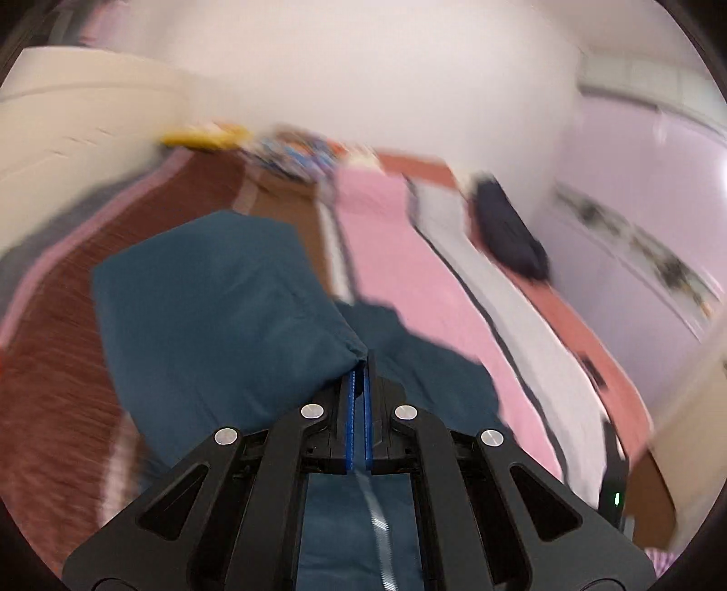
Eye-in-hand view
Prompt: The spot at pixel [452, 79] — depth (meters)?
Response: 1.205 m

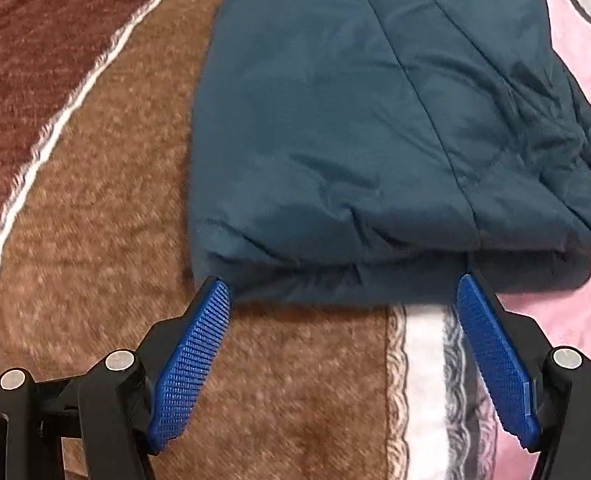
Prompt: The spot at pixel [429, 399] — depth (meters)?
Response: 0.230 m

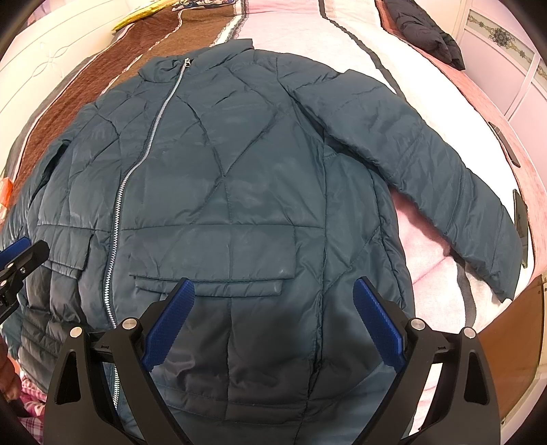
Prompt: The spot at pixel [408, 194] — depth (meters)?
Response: 0.185 m

